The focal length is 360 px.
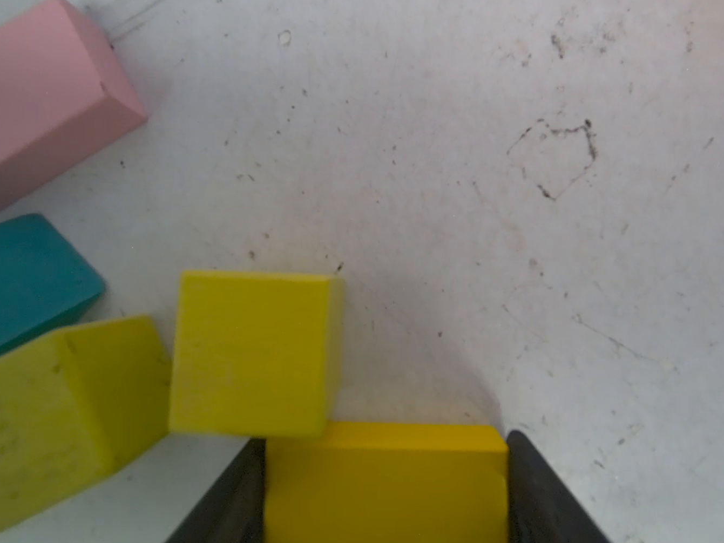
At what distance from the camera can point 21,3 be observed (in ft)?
0.357

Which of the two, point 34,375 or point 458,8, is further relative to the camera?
point 458,8

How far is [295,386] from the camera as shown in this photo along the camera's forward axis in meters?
0.074

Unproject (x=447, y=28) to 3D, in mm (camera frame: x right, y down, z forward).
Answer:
(25, -66, 100)

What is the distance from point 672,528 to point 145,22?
0.198 m

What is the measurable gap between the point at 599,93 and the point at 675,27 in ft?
0.098

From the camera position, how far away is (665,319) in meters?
0.097

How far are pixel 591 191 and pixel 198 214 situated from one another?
0.111 m

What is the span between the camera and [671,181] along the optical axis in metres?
0.097

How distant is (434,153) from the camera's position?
0.331 feet

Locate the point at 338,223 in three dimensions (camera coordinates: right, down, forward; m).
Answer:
(-0.006, -0.013, 0.103)

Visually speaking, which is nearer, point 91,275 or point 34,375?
point 34,375

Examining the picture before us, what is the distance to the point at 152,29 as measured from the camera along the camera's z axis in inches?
4.18

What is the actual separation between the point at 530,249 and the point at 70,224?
5.07 inches

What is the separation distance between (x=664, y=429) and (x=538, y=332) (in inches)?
1.68

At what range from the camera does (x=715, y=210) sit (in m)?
0.096

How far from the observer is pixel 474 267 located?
100mm

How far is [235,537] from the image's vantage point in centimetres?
7.9

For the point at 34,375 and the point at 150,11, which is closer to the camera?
the point at 34,375

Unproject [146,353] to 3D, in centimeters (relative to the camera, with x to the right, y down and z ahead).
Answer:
(-5.3, 1.9, 9.7)

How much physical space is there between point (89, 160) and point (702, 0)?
7.20 inches
